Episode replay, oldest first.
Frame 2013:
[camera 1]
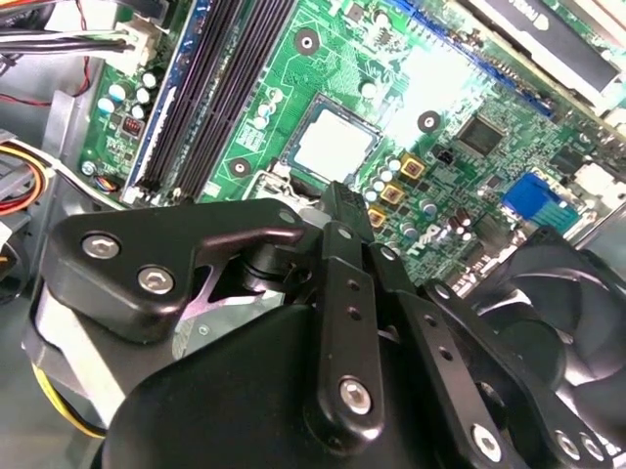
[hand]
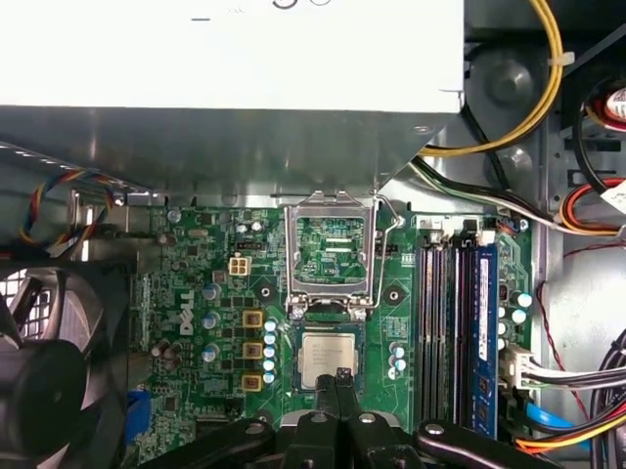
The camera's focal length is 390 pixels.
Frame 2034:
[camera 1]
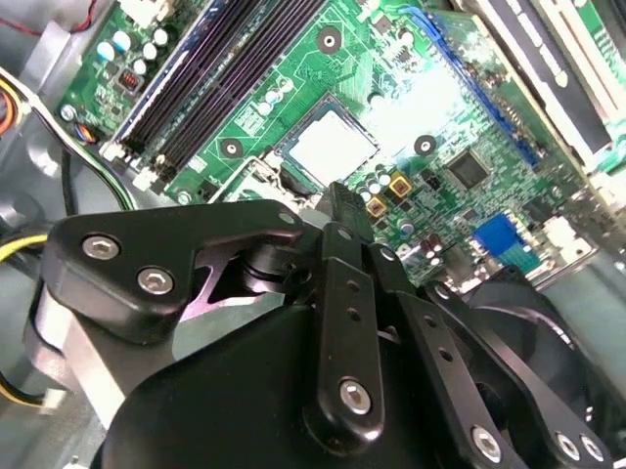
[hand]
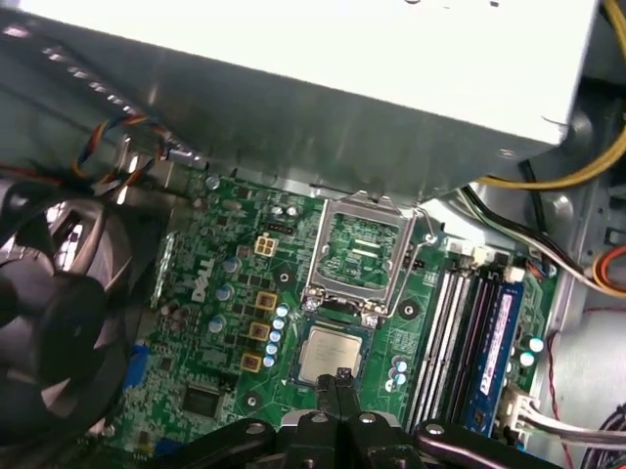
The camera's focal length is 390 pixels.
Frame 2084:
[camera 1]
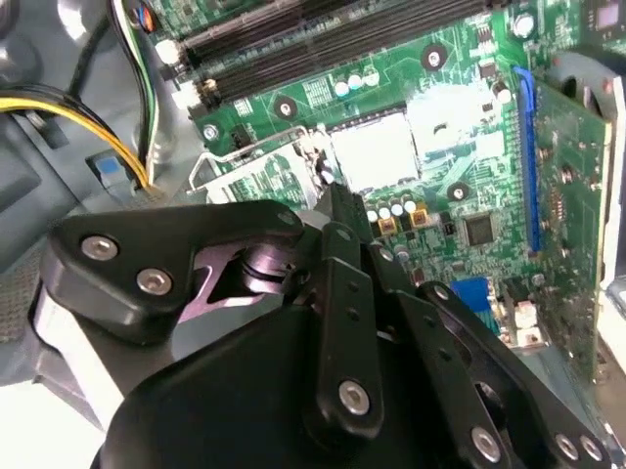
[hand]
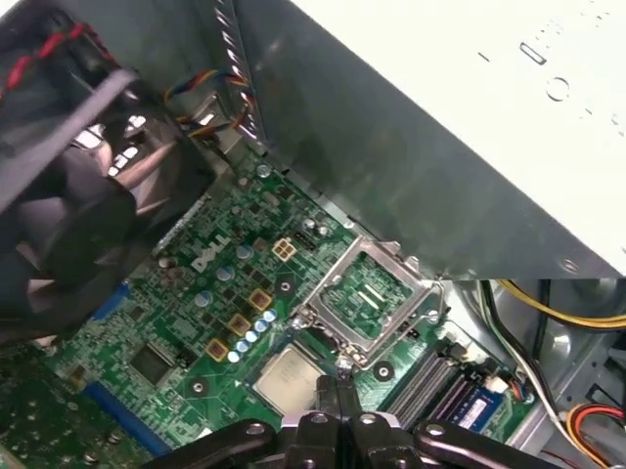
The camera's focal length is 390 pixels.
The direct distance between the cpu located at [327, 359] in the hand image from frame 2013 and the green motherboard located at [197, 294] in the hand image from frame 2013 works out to 8.5 cm.
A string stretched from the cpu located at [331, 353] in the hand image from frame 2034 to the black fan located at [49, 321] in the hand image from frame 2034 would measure 14.3 cm.
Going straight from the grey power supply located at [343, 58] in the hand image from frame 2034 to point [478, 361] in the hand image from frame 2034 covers 18.8 cm.
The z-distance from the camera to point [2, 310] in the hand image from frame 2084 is 12.8 cm.
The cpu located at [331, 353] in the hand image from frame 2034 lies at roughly 22.0 cm from the camera.
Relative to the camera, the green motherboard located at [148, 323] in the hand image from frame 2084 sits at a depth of 22.1 cm.
